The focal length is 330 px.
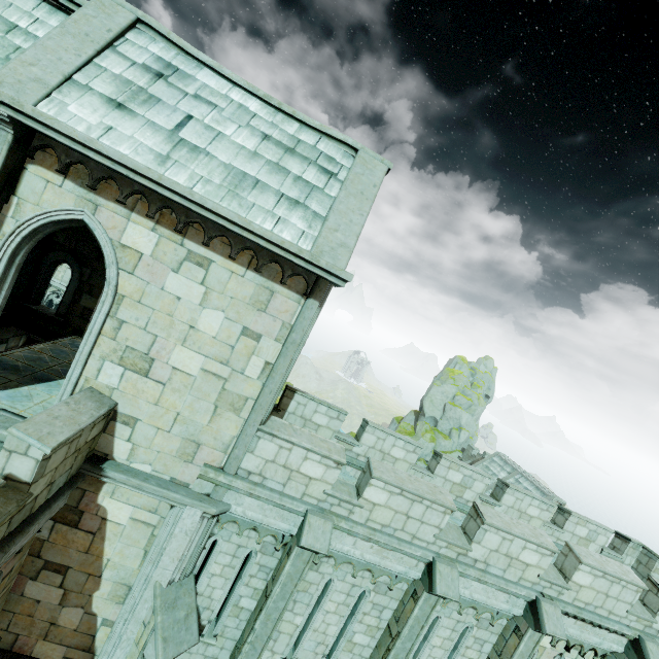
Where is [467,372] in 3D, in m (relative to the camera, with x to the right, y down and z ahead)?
(22.91, 7.07, 54.50)

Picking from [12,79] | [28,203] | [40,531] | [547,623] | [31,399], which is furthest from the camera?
[547,623]

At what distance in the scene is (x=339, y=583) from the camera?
323 inches

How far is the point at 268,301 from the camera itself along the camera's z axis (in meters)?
6.89

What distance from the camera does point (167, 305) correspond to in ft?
21.8

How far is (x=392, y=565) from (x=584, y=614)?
5639 millimetres

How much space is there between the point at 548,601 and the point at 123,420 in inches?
445

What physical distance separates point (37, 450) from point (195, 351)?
283 cm

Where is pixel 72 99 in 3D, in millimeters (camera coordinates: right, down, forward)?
(-4425, -3964, 5676)

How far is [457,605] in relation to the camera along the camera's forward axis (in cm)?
873

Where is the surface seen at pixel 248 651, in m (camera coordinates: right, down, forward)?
(-1.85, 7.35, 7.53)

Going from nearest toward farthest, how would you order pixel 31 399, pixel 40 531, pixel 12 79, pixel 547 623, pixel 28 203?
pixel 12 79 < pixel 28 203 < pixel 40 531 < pixel 31 399 < pixel 547 623

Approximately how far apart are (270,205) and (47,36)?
4.77 metres

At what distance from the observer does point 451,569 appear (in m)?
7.87

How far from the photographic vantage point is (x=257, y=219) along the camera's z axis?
6.12m

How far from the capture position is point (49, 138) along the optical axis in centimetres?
591

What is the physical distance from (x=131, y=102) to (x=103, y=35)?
58.5 inches

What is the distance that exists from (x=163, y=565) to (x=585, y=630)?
11.3m

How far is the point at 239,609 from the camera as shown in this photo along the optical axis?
7.96 m

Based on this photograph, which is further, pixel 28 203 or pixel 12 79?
pixel 28 203

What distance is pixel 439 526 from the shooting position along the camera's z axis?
8102 millimetres

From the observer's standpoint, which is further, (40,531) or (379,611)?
(379,611)

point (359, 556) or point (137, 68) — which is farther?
point (359, 556)
